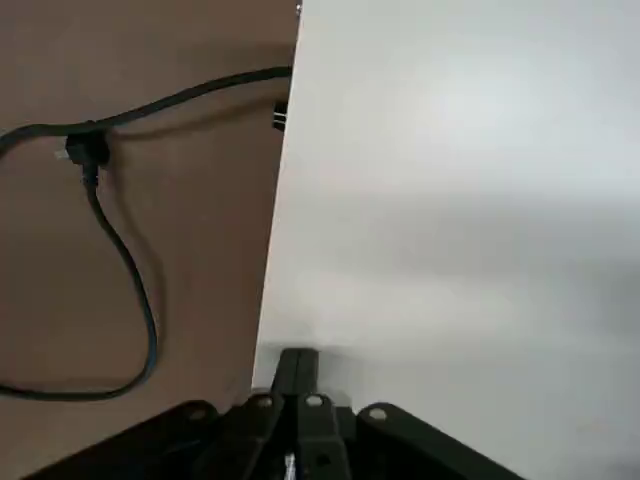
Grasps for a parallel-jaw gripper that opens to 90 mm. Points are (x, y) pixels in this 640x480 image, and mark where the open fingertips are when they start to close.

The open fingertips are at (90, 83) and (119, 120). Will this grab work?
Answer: No

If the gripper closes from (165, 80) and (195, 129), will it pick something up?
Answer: Yes

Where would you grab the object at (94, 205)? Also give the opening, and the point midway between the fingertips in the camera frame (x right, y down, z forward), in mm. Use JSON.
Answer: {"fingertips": [[146, 94], [174, 131]], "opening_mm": 35, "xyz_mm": [-132, -108, 315]}

